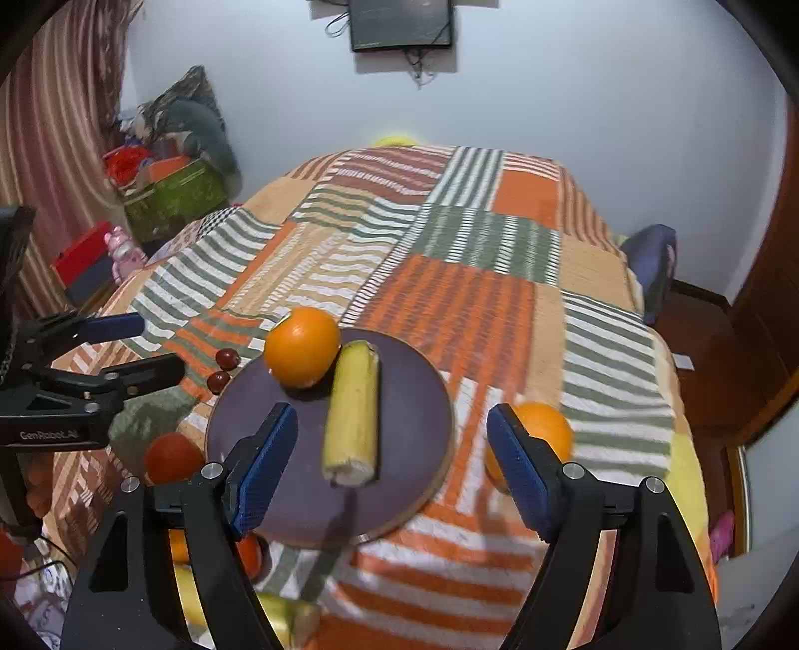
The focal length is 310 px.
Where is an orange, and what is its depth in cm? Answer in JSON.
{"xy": [300, 348], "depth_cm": 22.0}
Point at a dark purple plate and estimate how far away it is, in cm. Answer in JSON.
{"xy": [309, 513], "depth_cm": 17.2}
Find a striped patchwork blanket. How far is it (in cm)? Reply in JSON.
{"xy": [478, 256], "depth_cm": 38.3}
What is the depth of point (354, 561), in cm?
15.1
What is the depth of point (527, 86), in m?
0.821
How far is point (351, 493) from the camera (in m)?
0.185
